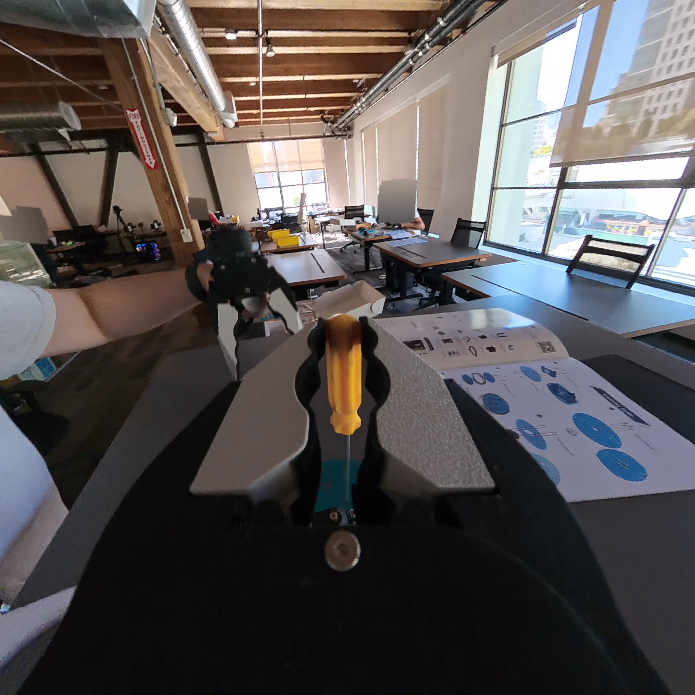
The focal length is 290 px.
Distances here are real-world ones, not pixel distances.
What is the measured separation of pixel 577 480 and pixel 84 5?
120.56 inches

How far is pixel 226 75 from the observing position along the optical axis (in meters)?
4.721

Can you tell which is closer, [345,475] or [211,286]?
[345,475]

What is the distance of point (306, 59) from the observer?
4.570 meters

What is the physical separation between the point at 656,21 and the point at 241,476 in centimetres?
449.6

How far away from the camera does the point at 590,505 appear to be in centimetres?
24.5

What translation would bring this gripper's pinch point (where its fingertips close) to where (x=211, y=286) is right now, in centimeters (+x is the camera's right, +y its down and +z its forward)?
(-17.4, -6.5, 22.4)

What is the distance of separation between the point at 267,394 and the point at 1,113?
649.1 cm

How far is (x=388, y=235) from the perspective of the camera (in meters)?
3.956

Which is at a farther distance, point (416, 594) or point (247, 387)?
point (247, 387)

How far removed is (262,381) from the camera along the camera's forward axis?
0.095m

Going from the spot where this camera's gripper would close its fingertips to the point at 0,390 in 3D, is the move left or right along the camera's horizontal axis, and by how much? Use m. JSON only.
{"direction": "left", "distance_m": 2.262}

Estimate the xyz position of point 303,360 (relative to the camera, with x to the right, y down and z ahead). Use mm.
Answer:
(-16, 5, 103)

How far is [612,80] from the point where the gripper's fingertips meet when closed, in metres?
4.493

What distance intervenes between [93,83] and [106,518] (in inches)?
253.51

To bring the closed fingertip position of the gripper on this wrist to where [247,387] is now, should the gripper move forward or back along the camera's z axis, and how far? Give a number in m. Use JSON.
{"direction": "back", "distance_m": 0.061}

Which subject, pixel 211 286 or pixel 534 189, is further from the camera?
pixel 534 189

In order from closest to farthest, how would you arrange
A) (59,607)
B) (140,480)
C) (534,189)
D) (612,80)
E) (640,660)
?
1. (640,660)
2. (140,480)
3. (59,607)
4. (612,80)
5. (534,189)

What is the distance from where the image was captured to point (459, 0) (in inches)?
121.35

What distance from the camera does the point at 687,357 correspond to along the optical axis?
2165mm

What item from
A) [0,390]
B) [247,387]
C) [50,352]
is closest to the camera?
[247,387]

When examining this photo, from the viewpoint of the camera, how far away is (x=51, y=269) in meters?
4.484

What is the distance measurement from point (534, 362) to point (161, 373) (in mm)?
587

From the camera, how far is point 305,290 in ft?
8.212

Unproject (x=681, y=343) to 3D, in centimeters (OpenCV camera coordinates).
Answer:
(268.4, -3.3, 234.1)

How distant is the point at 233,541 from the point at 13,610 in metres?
0.301

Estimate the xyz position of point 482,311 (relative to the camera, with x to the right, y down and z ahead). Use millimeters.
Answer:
(277, -74, 597)
